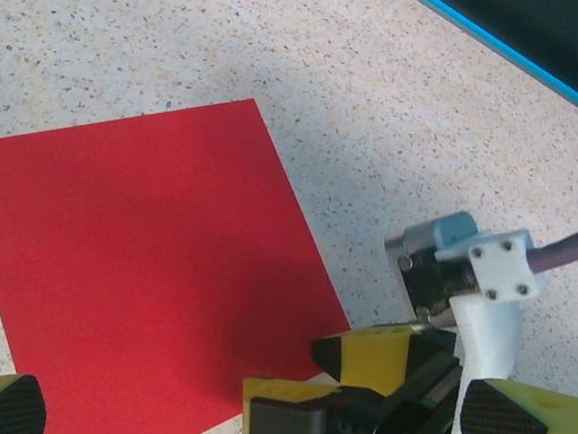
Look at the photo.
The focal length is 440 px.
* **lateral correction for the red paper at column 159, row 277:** Left.
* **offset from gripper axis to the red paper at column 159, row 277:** 2.1 inches left, 2.5 inches down.
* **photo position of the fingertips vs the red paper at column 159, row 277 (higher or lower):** Lower.
